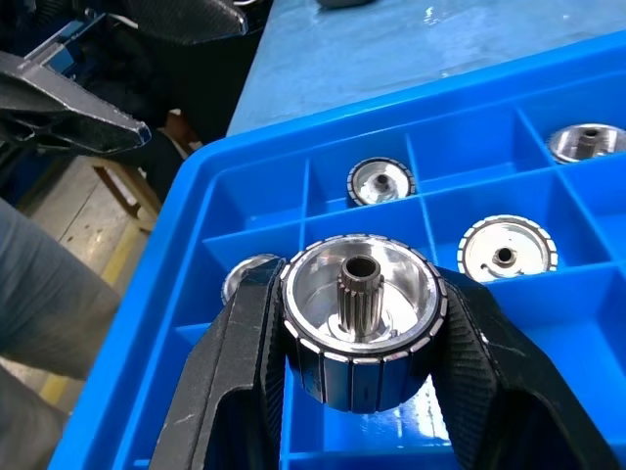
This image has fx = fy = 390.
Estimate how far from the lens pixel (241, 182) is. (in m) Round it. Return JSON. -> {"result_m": 0.23}
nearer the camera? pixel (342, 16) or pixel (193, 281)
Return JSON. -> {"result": "pixel (193, 281)"}
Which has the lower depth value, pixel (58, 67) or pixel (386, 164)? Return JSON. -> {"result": "pixel (58, 67)"}
